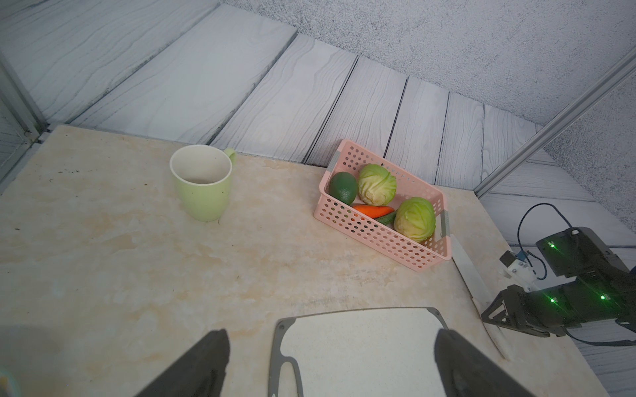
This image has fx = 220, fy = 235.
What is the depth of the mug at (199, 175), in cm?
33.5
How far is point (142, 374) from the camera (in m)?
0.253
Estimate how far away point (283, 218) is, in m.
0.441
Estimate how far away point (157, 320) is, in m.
0.285
